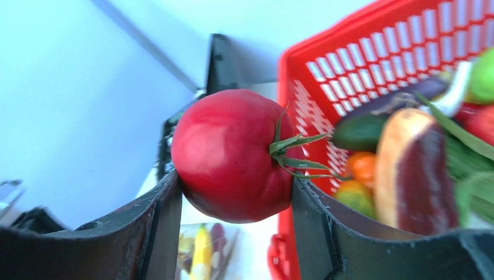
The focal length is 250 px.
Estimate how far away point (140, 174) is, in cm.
96.3
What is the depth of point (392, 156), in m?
0.28
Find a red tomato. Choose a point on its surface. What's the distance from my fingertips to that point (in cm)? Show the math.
Where the fingertips would meet: pixel (240, 176), depth ≈ 14.9 cm
Red tomato: pixel (237, 182), depth ≈ 11.9 cm
Ahead = object depth − fingertip depth = 11.9 − 14.9 = -3.0 cm
Right of the fingertips ≈ -0.1 cm
Down from the fingertips ≈ -0.1 cm
Total distance = √(ahead² + right² + down²) = √((-3.0)² + (-0.1)² + (-0.1)²) = 3.0 cm
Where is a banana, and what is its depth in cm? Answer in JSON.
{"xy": [203, 248], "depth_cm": 48.9}
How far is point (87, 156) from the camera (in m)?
0.83
